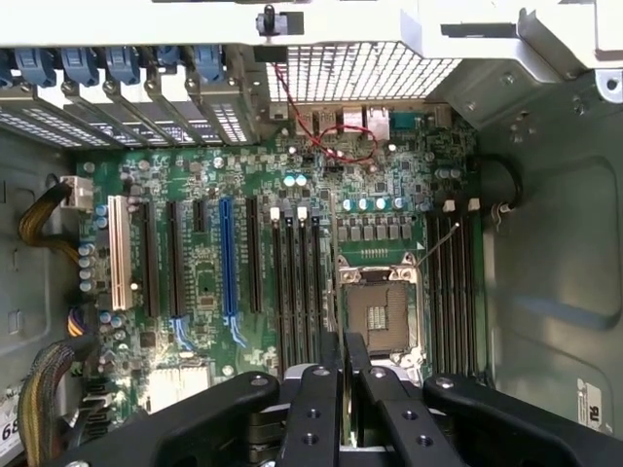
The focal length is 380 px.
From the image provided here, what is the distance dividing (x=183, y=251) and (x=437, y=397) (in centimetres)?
24.8

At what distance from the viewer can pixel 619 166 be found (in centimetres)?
17.6

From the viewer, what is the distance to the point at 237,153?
307 millimetres

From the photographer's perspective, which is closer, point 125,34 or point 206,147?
point 125,34

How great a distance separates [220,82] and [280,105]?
0.088m

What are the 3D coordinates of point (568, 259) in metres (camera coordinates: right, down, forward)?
(0.151, 0.012, 0.221)

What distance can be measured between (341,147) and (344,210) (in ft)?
0.169

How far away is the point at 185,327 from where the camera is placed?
30.4 centimetres

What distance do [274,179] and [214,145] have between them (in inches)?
2.17

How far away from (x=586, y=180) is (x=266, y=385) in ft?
0.653

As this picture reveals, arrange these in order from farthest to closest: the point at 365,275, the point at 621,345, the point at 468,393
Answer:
1. the point at 365,275
2. the point at 621,345
3. the point at 468,393

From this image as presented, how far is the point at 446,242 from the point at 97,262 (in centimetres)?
27.9

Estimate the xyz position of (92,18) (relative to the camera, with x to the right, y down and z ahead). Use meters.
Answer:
(-0.087, -0.087, 0.151)

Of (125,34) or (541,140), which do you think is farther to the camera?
(541,140)

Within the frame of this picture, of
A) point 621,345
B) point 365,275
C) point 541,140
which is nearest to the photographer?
point 621,345

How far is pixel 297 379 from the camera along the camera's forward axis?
113mm

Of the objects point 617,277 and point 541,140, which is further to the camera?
point 541,140

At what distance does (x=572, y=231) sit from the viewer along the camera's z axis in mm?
215

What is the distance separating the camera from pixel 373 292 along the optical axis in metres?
0.311

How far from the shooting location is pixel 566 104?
0.205m

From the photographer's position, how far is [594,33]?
0.169 m

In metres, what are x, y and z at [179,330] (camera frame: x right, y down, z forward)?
(-0.099, 0.070, 0.289)

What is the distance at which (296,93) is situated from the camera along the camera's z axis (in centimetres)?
25.7
